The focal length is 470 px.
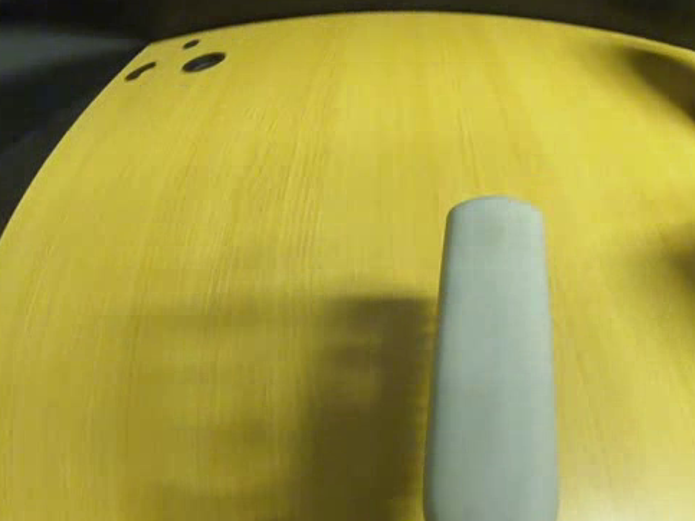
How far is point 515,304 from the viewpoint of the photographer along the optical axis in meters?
0.126

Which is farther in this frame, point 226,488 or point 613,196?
point 613,196

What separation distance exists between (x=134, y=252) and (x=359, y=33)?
1.324ft

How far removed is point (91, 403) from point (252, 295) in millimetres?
131

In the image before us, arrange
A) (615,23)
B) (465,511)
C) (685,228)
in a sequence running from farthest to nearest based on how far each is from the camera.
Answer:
(615,23)
(685,228)
(465,511)

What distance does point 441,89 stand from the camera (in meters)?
0.414

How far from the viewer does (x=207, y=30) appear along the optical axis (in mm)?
605

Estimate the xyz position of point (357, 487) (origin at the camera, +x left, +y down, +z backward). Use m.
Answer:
(0.001, 0.122, -0.197)

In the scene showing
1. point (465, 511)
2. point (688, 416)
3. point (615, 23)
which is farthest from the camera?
point (615, 23)

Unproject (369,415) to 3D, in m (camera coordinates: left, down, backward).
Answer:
(-0.008, 0.088, -0.221)

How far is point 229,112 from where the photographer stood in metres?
0.420

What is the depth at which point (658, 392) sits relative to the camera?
0.205m

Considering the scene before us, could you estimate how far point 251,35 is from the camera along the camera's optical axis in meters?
0.561

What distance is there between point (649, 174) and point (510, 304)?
0.299 meters

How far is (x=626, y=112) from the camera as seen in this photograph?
386mm

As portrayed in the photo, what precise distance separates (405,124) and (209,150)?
0.168 meters

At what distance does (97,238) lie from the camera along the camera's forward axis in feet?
1.094

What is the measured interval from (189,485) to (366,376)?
0.119m

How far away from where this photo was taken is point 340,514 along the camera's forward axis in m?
0.189

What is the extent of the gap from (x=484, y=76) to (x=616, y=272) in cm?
28.6

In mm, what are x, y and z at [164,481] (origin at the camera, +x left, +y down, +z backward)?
(108, 124, -209)

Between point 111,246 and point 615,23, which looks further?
point 615,23

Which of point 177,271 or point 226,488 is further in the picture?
point 177,271
